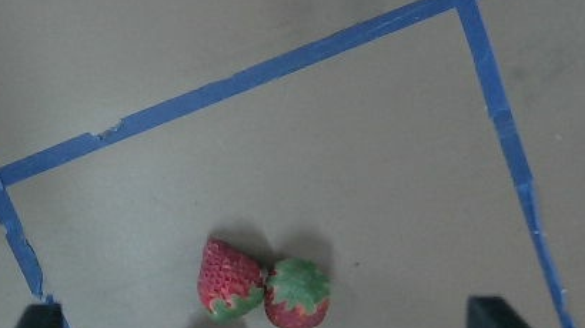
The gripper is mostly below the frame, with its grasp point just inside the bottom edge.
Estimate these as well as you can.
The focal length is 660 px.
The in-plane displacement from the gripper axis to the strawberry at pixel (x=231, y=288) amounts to 0.4 centimeters to the left and 5.4 centimeters down.
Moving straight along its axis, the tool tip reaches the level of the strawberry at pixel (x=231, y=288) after 13.8 centimeters.
